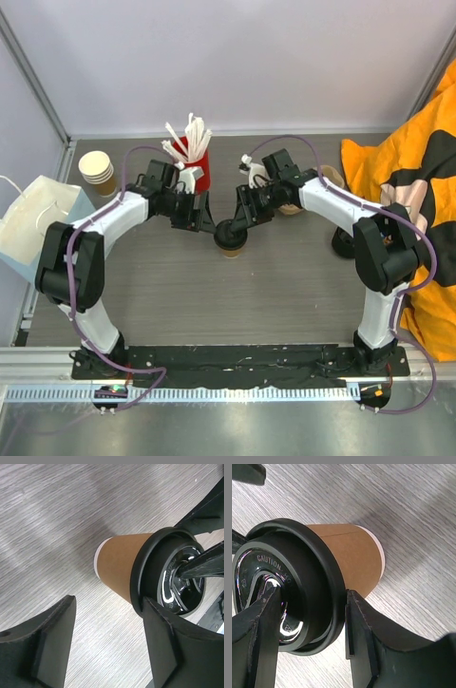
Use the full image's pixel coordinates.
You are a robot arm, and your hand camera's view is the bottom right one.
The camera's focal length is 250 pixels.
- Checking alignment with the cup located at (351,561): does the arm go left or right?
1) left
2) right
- 2) right
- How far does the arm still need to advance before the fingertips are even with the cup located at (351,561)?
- 2.0 cm.
